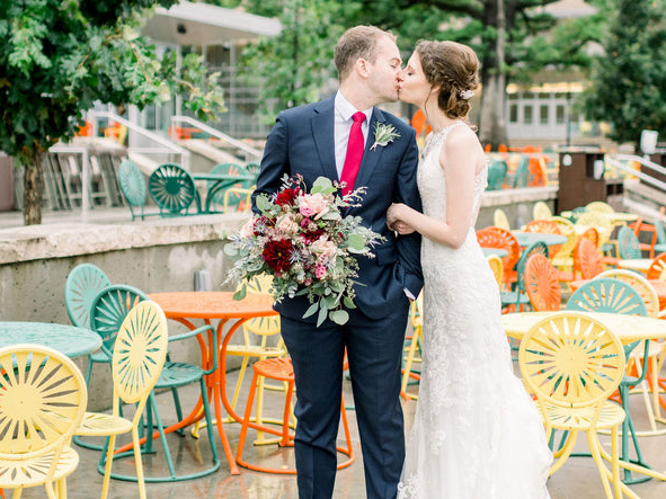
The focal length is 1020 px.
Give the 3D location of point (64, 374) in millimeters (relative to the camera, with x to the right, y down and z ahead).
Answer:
(-910, 424, 3496)

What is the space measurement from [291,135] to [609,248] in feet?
30.2

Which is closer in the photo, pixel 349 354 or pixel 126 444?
pixel 349 354

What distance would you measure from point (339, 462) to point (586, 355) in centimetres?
171

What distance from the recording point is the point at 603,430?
4517 mm

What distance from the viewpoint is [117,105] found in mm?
7742

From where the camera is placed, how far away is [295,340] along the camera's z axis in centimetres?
395

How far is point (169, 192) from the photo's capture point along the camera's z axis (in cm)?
1144

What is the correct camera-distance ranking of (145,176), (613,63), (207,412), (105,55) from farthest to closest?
1. (613,63)
2. (145,176)
3. (105,55)
4. (207,412)

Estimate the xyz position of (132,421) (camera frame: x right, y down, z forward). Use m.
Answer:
(-0.88, 0.75, 4.49)

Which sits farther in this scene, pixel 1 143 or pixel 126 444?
pixel 1 143

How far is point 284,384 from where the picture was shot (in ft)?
24.1

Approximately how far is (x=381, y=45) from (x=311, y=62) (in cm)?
1704

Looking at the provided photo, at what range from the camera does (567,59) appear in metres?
31.3

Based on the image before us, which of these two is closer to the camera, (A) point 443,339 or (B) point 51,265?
(A) point 443,339

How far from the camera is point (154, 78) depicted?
7.38 m

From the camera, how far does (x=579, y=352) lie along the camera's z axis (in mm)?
4406

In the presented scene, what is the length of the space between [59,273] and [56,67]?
1657 millimetres

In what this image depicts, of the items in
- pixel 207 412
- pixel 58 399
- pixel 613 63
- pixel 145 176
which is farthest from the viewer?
pixel 613 63

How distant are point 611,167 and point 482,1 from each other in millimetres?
13247

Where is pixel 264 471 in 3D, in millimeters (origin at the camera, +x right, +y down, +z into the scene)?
(-361, 1169, 5399)

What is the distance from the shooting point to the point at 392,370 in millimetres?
3965

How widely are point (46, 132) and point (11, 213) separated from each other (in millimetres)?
7962
